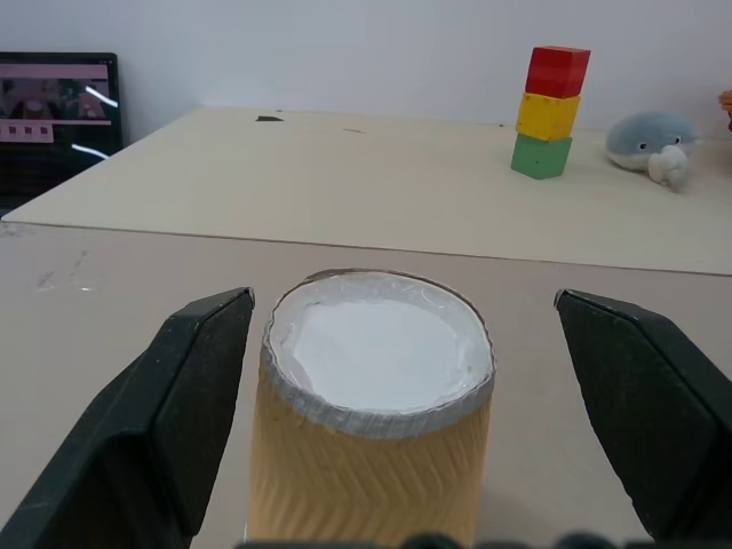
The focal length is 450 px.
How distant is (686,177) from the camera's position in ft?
1.521

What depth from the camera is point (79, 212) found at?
338 mm

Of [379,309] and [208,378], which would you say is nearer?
[208,378]

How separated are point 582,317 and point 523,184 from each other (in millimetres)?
365

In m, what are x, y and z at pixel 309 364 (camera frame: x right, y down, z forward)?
(-0.011, 0.018, 0.092)

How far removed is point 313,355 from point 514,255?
9.55 inches

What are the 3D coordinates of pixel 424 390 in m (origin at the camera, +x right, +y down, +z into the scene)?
(0.011, 0.022, 0.085)

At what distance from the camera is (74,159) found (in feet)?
2.084

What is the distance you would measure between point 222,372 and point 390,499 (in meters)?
0.042

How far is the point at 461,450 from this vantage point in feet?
0.298

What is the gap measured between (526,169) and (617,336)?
40.0cm

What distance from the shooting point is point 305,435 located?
8.8 cm

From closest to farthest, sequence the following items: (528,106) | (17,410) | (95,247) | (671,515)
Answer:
(671,515), (17,410), (95,247), (528,106)

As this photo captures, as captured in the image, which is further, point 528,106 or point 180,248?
point 528,106

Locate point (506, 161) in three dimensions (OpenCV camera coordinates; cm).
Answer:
(15.1, -12.1, 48.5)

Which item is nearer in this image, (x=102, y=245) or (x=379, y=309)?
(x=379, y=309)

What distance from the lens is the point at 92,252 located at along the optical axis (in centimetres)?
28.9

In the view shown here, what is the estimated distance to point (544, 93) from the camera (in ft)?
1.346

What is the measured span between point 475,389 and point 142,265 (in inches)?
9.77

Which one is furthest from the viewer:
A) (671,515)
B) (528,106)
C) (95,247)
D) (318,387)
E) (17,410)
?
(528,106)

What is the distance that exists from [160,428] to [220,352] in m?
0.025

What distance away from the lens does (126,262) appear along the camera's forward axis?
0.279 metres

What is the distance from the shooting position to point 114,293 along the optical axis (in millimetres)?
250
